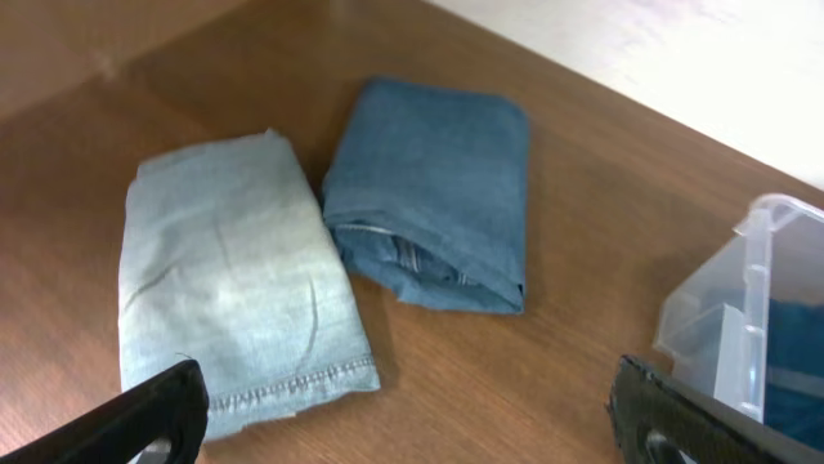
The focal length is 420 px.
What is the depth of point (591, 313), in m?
0.386
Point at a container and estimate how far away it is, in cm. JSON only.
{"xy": [767, 264], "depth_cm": 26.6}
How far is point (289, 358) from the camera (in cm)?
29.0
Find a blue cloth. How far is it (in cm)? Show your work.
Position in the image: (425, 184)
Edges: (323, 187), (525, 201)
Apparent size = √((525 - 323)² + (201 - 187)²) = 202 px
Real size ≈ 18.7 cm
Distance = focal length × real size / apparent size = 420 × 18.7 / 202 = 38.9 cm
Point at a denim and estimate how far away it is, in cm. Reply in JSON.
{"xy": [238, 302], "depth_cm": 30.2}
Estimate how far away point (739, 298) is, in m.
0.267
